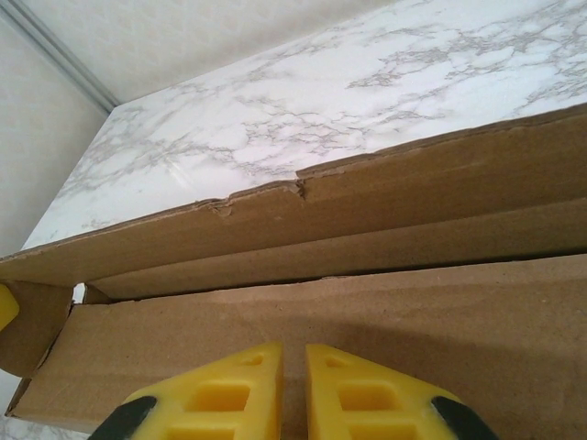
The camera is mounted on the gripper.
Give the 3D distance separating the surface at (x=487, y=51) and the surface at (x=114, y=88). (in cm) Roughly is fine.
about 74cm
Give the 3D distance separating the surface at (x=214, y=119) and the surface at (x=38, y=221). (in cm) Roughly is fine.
about 41cm
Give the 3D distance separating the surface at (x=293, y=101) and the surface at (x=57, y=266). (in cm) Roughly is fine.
about 39cm
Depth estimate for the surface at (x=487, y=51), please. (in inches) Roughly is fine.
about 15in
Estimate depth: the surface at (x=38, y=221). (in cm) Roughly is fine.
about 67cm
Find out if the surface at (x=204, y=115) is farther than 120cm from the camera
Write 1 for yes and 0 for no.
0
